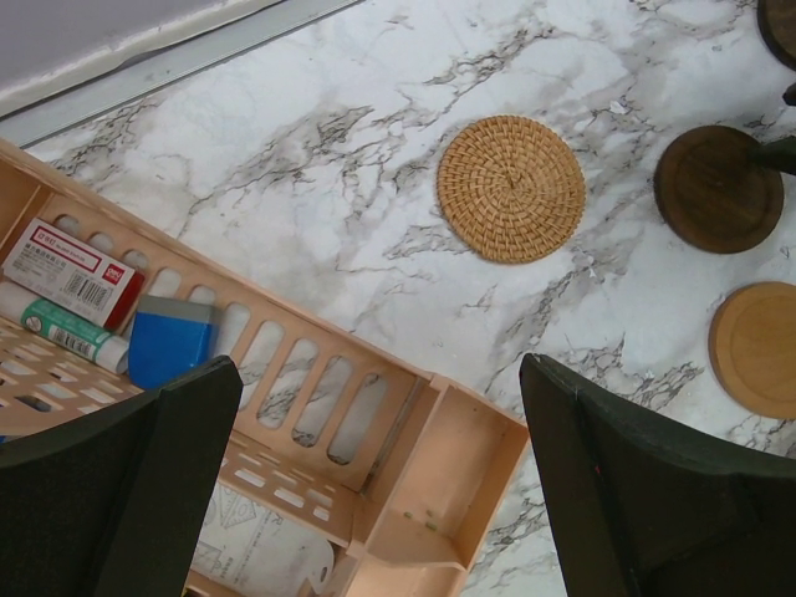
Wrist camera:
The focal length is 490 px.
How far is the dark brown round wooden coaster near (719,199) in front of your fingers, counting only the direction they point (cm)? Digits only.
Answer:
18.2
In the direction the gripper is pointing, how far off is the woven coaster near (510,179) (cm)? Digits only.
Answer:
18.4
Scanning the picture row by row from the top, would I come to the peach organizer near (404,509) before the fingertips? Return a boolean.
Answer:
false
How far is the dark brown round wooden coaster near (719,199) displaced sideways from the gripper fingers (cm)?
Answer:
right: 22.5
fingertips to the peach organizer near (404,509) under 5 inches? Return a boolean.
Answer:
false
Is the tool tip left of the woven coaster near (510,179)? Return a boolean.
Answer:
true
